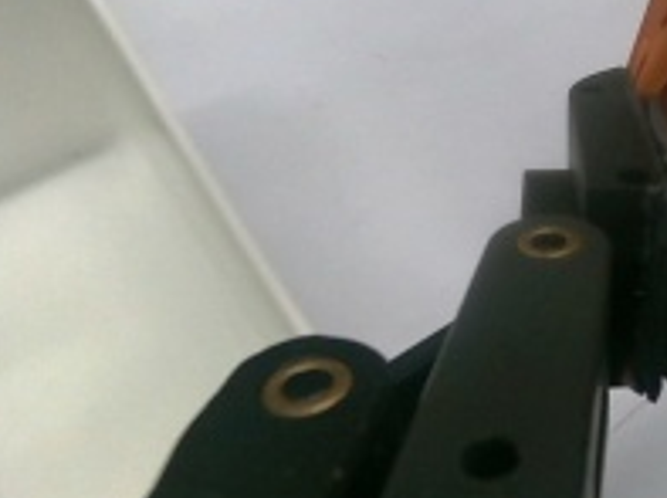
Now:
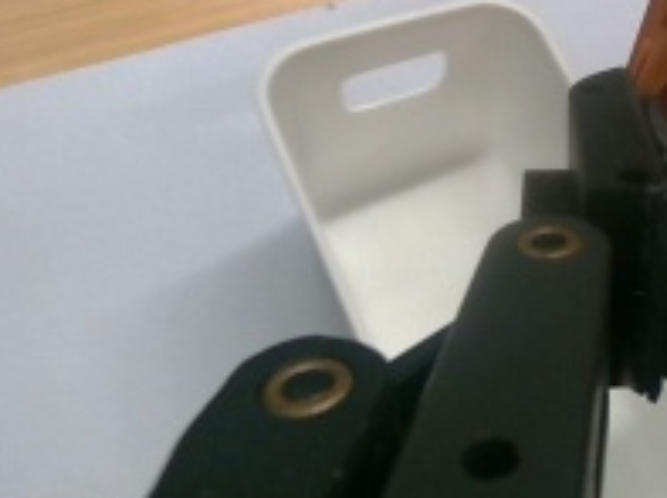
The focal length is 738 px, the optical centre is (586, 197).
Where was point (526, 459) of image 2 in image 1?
on the gripper
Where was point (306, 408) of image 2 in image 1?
on the gripper
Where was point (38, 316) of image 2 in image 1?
out of view
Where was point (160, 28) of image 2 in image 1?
out of view
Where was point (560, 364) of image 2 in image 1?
on the gripper
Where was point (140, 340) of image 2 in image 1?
out of view
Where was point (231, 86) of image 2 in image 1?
out of view
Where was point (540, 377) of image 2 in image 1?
on the gripper
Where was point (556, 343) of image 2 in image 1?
on the gripper
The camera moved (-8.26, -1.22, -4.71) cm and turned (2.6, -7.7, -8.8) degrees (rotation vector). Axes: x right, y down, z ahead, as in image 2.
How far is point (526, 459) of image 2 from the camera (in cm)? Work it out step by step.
Match in image 1: it moves with the camera, so can't triangulate
Depth ≈ 5.4 cm
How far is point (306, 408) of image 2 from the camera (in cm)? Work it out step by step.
Match in image 1: it moves with the camera, so can't triangulate
Depth ≈ 6.2 cm
